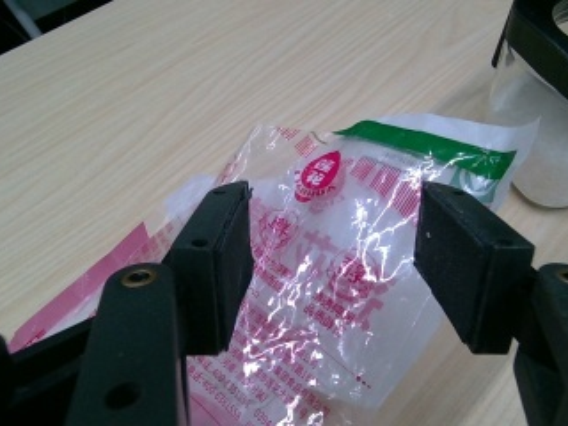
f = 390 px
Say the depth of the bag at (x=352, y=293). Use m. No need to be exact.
0.15 meters
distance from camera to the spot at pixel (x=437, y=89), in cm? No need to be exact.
26 centimeters
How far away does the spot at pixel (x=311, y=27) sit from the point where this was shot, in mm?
341 millimeters
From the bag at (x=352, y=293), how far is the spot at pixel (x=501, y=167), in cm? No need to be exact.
7 centimeters
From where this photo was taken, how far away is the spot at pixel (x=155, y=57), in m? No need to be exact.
0.36 meters
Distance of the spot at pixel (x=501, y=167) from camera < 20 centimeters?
yes
